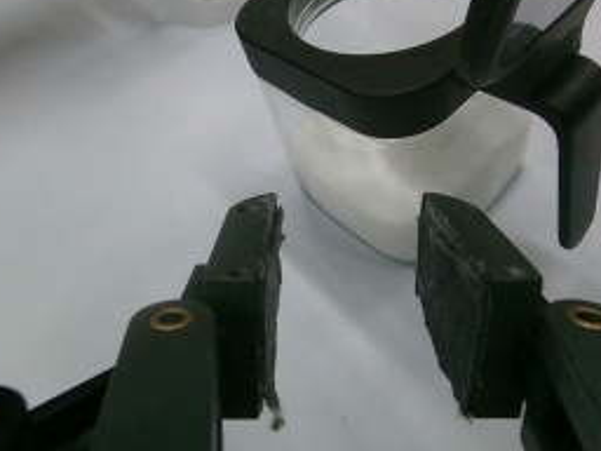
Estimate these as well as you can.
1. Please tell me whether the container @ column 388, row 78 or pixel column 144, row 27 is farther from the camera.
Pixel column 144, row 27.
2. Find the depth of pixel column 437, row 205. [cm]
About 9.9cm.
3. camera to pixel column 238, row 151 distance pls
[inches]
About 9.3in.
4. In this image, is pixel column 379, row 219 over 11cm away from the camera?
Yes.
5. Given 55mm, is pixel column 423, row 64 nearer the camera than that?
No.
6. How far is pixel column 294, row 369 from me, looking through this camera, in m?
About 0.169m.
